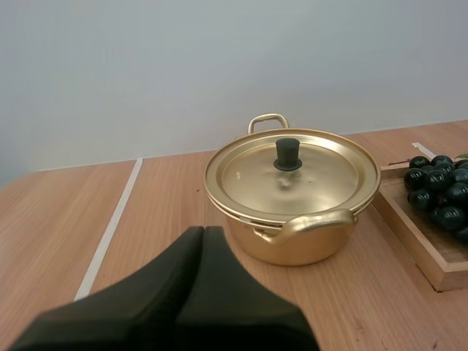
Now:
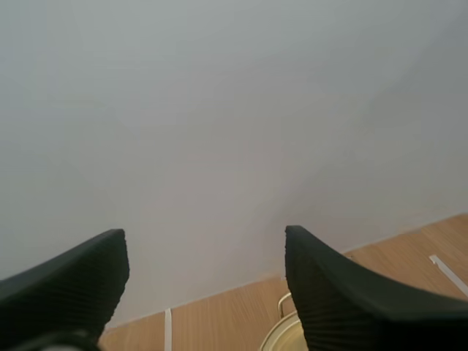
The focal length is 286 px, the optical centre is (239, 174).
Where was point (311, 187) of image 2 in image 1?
[305, 35]
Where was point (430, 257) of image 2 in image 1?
[412, 143]
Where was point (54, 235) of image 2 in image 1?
[40, 17]
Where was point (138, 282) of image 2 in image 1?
[115, 112]
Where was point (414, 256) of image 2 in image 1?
[397, 142]
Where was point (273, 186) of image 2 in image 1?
[266, 20]
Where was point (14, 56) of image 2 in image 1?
out of view
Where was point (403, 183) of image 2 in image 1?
[398, 60]
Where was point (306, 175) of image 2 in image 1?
[301, 16]
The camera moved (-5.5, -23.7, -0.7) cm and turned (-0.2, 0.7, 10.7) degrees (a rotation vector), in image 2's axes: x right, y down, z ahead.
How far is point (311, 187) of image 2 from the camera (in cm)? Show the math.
In image 1: (305, 35)
Lens distortion: small
With the camera's turn undone = (305, 35) rotated by (0.2, -0.7, -10.7) degrees = (274, 25)
Shift in y = 25 - 187 = -162 px
Pixels from centre = 25 - 174 = -149 px
Depth = (focal length · move down - pixels from centre · move ahead) / shift = (286 · (-23.7) - (-149) · (-0.7)) / (-162) = (-6778.2 - 104.3) / (-162) = -6882.5 / (-162) = 42.5 cm
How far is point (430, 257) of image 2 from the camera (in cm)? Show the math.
In image 1: (412, 143)
Lens distortion: small
With the camera's turn undone = (412, 143) rotated by (0.2, -0.7, -10.7) degrees = (399, 111)
Shift in y = 111 - 257 = -146 px
Pixels from centre = 111 - 174 = -63 px
Depth = (focal length · move down - pixels from centre · move ahead) / shift = (286 · (-23.7) - (-63) · (-0.7)) / (-146) = (-6778.2 - 44.1) / (-146) = -6822.3 / (-146) = 46.7 cm
